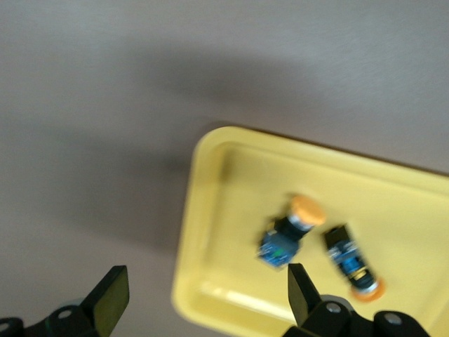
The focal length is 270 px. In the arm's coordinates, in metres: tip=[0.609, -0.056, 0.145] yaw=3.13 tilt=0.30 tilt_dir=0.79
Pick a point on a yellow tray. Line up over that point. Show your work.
Yellow tray: pixel (211, 211)
Spot straight below the gripper: (243, 181)
Gap right in the image ≈ -0.038 m
Gap up in the image ≈ -0.041 m
Image right, in the arm's axes = (cos(yaw), sin(yaw)) = (cos(3.13), sin(3.13)) = (-1.000, 0.012)
Image up, in the arm's axes = (-sin(yaw), cos(yaw)) = (-0.012, -1.000)
Move = gap right × image right + gap up × image up = -0.038 × (-1.000, 0.012) + (-0.041) × (-0.012, -1.000) = (0.038, 0.041) m
Target = tip + move = (0.609, -0.056) + (0.038, 0.041) = (0.647, -0.015) m
Length of the move = √(0.038² + 0.041²) = 0.056 m
Already lined up (within 0.02 m)? 0.056 ≥ 0.02, so no
